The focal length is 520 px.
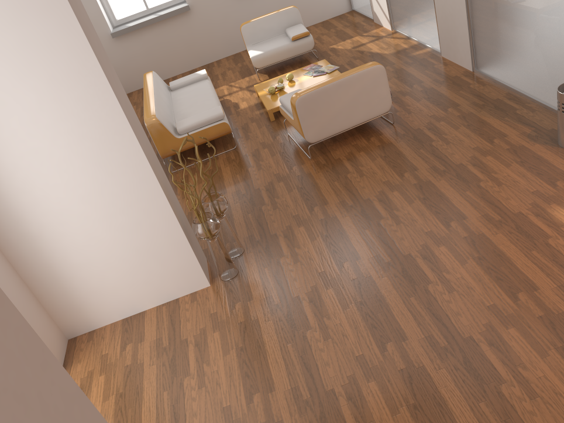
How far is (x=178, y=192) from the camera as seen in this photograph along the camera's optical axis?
207 inches

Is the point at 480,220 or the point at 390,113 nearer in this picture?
the point at 480,220

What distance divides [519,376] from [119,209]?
8.27 feet

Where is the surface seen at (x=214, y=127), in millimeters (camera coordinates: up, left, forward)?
(895, 723, 5538)

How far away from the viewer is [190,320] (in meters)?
3.61

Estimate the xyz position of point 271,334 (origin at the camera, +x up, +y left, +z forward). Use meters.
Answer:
(-0.78, 0.06, 3.27)

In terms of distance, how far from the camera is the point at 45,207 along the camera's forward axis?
130 inches

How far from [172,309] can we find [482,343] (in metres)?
2.11

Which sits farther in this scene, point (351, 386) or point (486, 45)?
point (486, 45)

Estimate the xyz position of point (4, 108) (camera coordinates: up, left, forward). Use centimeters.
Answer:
(59, 158, 295)

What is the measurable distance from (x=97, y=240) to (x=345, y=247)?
5.65ft

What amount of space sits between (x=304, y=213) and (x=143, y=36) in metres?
5.67

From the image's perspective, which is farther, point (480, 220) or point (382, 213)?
point (382, 213)

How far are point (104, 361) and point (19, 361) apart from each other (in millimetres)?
2601

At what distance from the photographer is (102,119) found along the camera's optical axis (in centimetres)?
309

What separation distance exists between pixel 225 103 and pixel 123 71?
8.85 ft

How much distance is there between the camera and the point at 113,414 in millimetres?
3116

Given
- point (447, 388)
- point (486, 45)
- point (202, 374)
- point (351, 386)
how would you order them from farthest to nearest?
1. point (486, 45)
2. point (202, 374)
3. point (351, 386)
4. point (447, 388)

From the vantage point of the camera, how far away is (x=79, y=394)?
1308 mm

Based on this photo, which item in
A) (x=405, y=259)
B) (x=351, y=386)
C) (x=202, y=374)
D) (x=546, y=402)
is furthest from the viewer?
(x=405, y=259)

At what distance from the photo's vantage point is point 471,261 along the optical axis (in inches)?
129

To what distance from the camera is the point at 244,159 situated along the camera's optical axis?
5428 millimetres

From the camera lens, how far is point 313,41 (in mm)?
7190
